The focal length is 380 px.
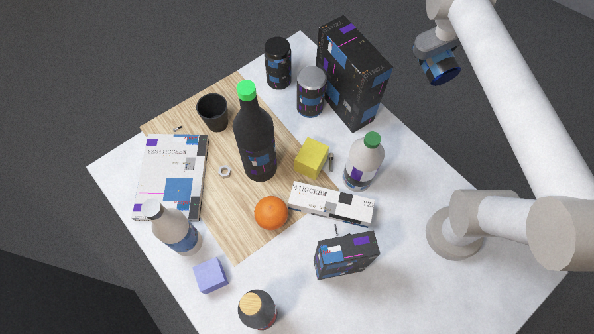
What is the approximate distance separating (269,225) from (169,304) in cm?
110.0

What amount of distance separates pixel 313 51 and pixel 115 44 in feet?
5.539

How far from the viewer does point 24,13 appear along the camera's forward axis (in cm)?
230.9

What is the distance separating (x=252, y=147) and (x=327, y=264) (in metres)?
0.251

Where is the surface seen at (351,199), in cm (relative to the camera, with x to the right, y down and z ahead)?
(11.4, 6.9, 79.7)

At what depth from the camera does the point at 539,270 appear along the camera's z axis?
2.558 ft

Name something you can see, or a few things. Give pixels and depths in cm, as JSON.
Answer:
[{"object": "box", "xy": [331, 204], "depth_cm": 79.2}, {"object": "nut", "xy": [222, 169], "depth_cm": 85.9}, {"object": "bottle", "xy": [257, 310], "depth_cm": 52.5}]

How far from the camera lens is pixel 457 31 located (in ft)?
2.054

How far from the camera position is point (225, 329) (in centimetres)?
72.7

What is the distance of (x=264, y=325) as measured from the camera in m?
0.602

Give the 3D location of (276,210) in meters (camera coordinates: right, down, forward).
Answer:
(-0.041, 0.087, 0.759)

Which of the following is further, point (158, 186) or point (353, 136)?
point (353, 136)

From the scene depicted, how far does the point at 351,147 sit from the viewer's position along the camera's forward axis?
74.3 centimetres

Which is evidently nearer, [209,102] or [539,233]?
[539,233]

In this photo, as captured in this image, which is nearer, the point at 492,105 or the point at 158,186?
the point at 492,105

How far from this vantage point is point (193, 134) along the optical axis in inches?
34.58

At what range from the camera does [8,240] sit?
5.675 ft

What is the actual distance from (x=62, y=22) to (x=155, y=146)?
6.472 ft
